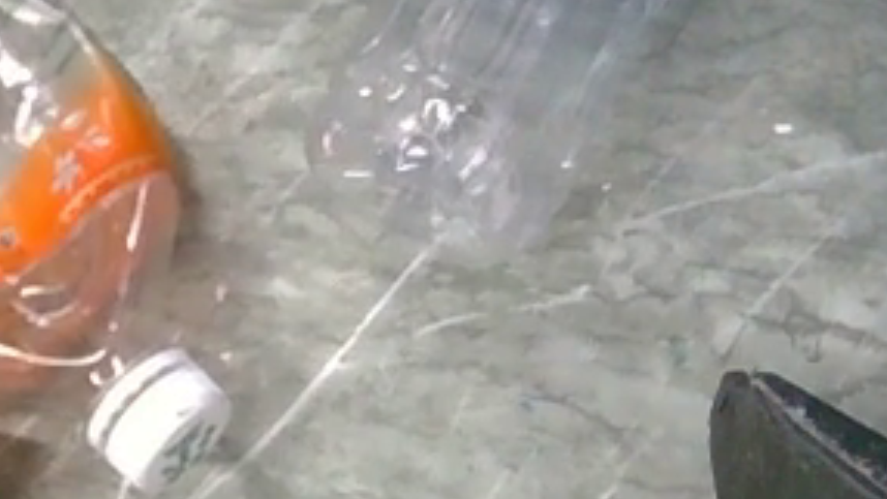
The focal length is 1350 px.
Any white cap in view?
Yes

